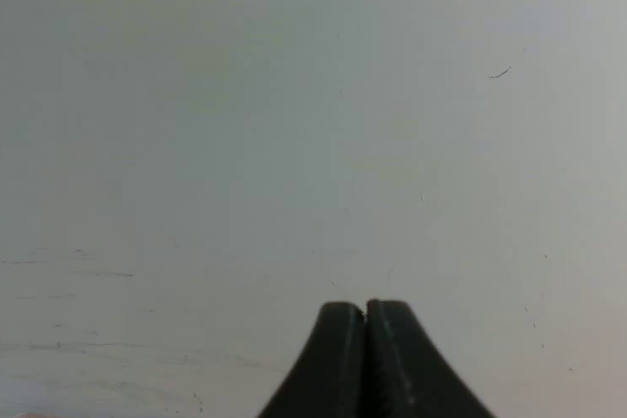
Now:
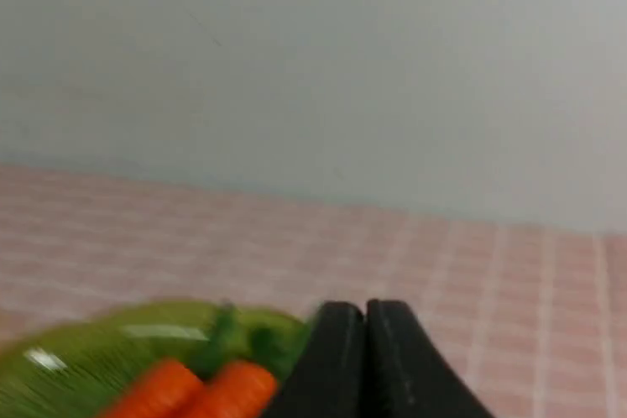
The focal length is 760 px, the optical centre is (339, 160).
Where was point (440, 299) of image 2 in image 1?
out of view
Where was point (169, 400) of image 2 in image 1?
out of view
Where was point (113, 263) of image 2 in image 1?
out of view
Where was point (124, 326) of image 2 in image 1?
out of view
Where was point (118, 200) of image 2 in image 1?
out of view
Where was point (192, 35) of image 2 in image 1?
hidden
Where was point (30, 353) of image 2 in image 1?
out of view
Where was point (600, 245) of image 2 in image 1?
out of view
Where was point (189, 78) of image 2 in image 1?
hidden
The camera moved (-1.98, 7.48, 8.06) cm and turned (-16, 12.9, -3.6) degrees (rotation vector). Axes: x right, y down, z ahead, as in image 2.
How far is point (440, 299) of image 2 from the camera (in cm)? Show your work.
Match in image 1: out of view, so can't triangulate
Estimated depth ≈ 64.9 cm
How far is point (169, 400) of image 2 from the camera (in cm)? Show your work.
Match in image 1: out of view, so can't triangulate
Estimated depth ≈ 44.2 cm
